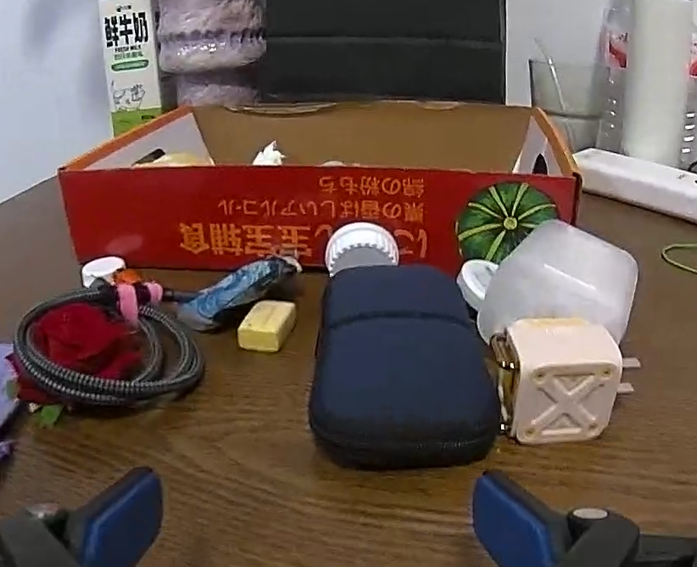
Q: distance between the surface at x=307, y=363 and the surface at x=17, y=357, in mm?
I'd say 135 millimeters.
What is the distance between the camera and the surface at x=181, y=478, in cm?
Close to 23 centimeters.
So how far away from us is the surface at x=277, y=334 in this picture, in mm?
Its depth is about 305 millimeters.
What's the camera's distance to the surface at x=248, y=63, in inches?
The depth is 27 inches.
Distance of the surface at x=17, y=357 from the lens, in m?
0.25 meters from the camera.
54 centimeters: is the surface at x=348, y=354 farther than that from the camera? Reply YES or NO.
NO
